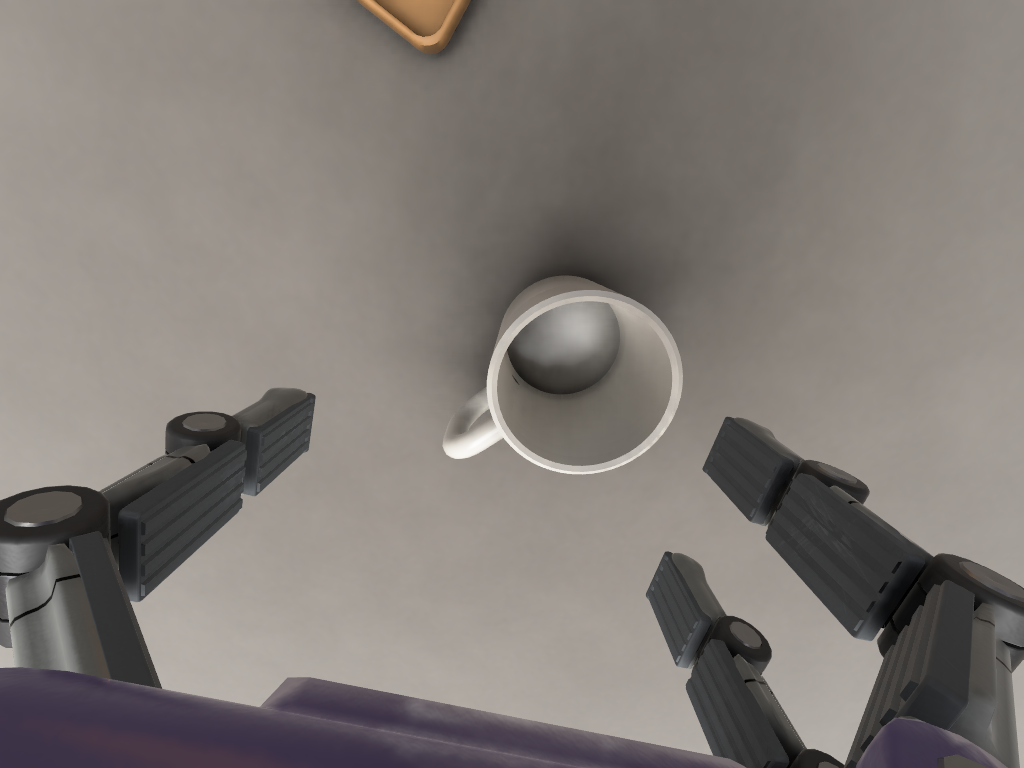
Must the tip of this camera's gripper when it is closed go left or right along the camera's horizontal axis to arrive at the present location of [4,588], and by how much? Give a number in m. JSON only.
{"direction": "left", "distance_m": 0.074}

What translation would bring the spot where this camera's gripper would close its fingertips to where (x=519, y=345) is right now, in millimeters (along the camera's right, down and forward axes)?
(7, -50, 98)

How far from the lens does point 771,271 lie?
233 mm

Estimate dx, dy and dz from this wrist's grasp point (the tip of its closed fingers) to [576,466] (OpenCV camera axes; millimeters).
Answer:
(30, 6, 33)

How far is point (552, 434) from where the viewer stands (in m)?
0.201

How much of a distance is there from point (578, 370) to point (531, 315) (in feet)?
0.320

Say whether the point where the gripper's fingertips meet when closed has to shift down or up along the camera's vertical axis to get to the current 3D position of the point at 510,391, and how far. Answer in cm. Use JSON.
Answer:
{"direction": "up", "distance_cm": 2.5}

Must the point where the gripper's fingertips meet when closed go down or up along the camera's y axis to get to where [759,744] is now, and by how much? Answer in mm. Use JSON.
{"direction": "down", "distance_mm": 52}

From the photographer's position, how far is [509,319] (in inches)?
7.03

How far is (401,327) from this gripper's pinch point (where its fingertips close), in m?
0.132

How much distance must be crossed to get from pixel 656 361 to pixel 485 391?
0.092m

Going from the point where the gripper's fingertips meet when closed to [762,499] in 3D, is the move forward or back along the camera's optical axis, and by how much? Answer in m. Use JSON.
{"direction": "back", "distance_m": 0.031}

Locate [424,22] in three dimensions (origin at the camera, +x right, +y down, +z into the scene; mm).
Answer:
(-40, -165, 195)

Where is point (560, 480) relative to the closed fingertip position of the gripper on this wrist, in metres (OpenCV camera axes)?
(0.034, 0.034, 0.133)

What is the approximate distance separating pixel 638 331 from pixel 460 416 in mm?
98

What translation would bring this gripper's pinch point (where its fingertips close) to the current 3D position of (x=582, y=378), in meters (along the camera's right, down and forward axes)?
(0.044, -0.031, 0.104)

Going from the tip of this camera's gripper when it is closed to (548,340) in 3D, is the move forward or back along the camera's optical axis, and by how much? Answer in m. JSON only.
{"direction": "forward", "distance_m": 0.097}

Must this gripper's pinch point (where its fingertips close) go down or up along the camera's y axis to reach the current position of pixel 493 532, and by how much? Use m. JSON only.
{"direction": "down", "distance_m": 0.073}

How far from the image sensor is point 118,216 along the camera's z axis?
8.93 inches

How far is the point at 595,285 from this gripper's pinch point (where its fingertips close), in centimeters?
8.5
